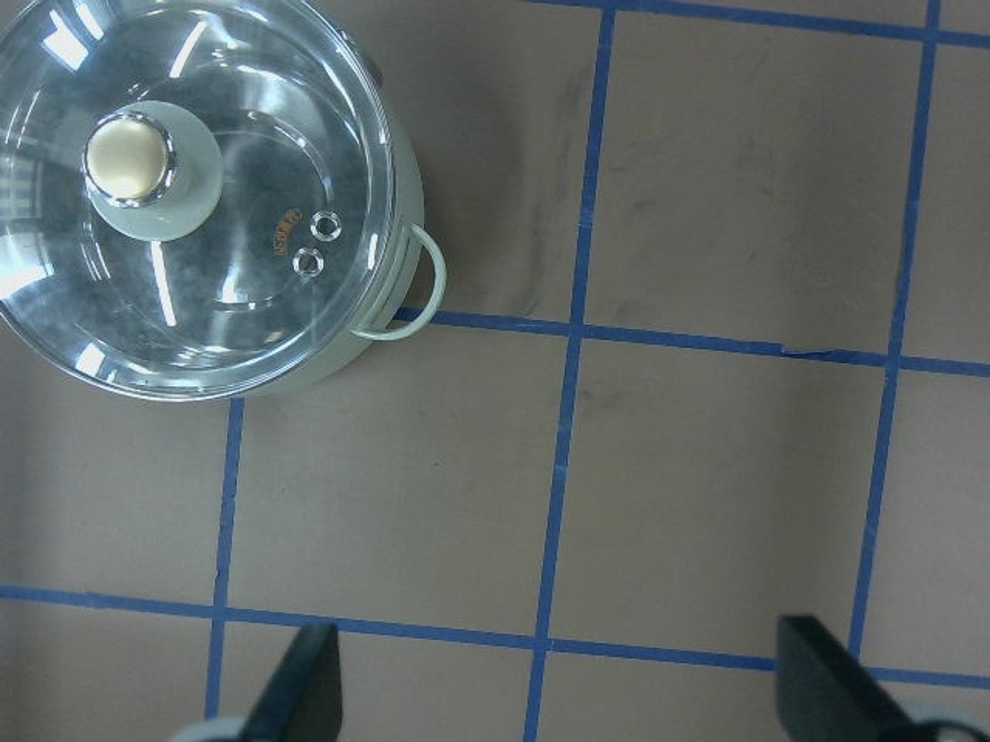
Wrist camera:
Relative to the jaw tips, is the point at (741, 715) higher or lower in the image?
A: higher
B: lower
B
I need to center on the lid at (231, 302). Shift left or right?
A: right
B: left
B
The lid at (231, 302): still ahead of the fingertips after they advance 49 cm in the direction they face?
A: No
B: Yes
A
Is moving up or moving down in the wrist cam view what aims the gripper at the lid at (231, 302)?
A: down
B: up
B
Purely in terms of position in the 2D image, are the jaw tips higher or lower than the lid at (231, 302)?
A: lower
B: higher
A
